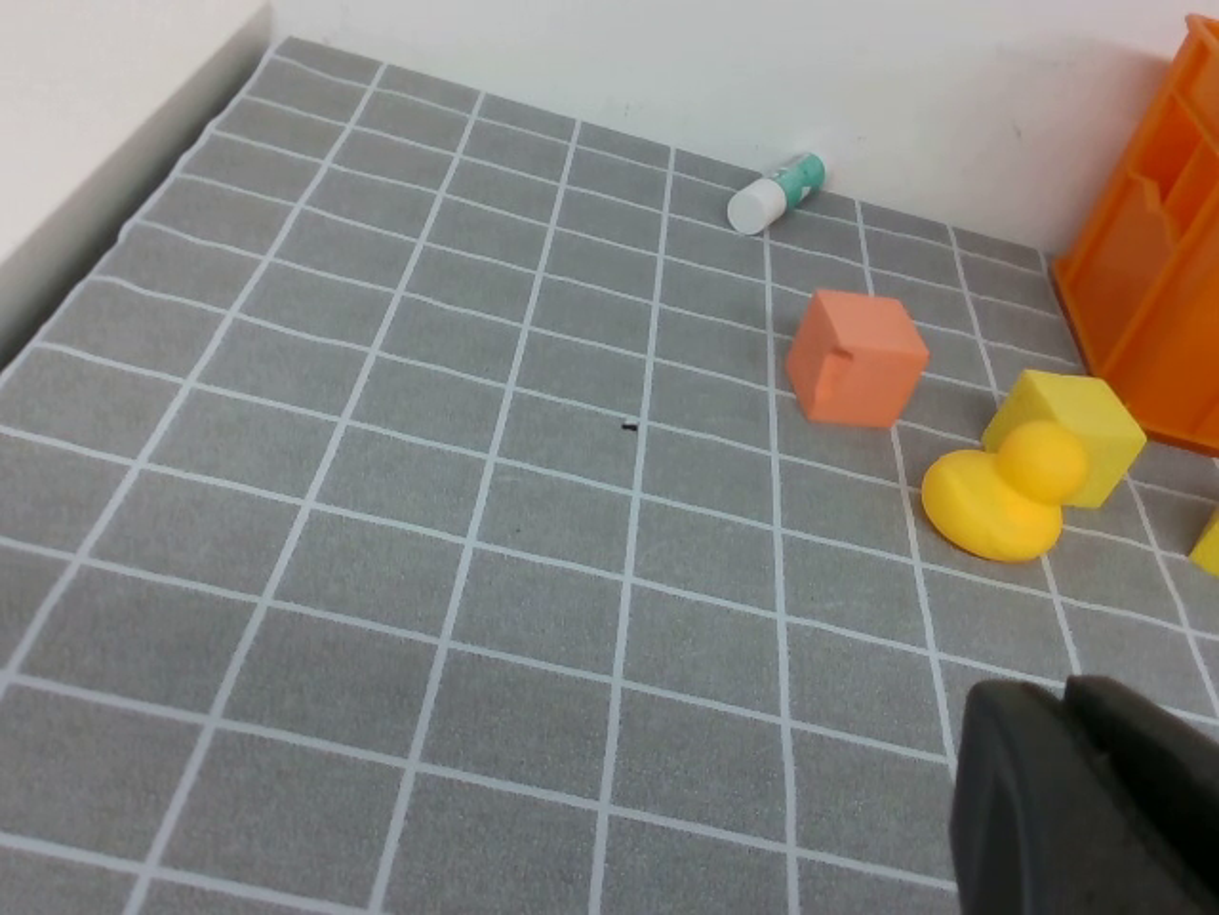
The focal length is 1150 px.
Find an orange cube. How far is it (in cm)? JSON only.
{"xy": [858, 361], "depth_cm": 43.2}
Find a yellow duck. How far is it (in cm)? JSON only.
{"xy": [993, 504], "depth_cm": 40.0}
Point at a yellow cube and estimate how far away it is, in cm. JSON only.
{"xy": [1077, 401], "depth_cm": 41.5}
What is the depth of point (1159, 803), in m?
0.086
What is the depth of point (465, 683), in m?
0.316
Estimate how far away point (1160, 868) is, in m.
0.075
